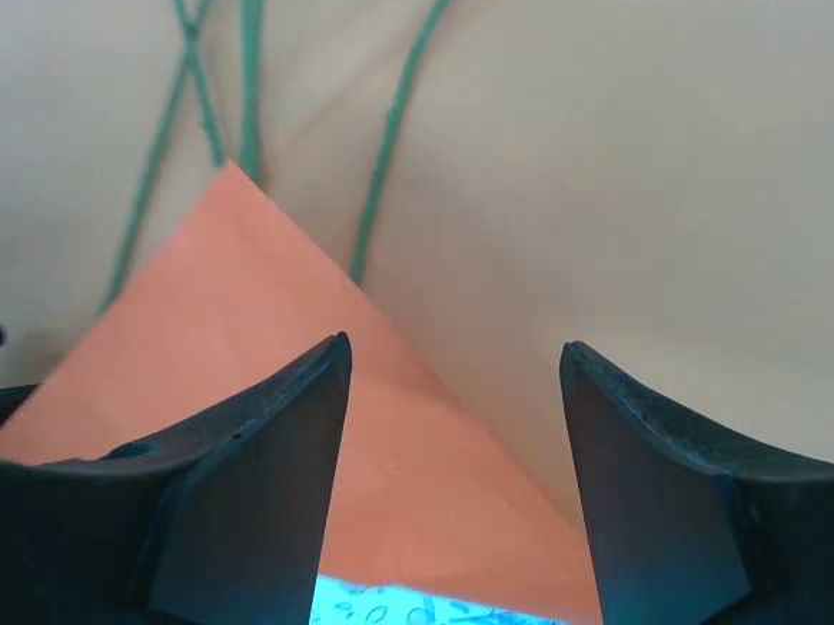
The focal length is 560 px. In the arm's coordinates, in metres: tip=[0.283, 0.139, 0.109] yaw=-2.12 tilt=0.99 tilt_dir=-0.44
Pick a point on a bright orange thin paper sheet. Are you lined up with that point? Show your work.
Bright orange thin paper sheet: pixel (437, 514)
Going straight down, the gripper lands at: (495, 348)
Offset right in the picture: about -0.026 m
Offset up in the picture: about -0.072 m
Picture right, in the arm's axes = (cos(yaw), sin(yaw)) = (cos(-2.12), sin(-2.12)) = (-0.522, -0.853)
Picture up, in the arm's axes = (-sin(yaw), cos(yaw)) = (0.853, -0.522)
Move = offset right * picture right + offset up * picture up = -0.026 * (-0.522, -0.853) + (-0.072) * (0.853, -0.522) = (-0.048, 0.060) m
New position = tip + move = (0.283, 0.139) + (-0.048, 0.060) = (0.235, 0.199) m
Distance to move = sqrt((-0.048)^2 + 0.060^2) = 0.077 m
Lined up (within 0.02 m)? 0.077 >= 0.02, so no
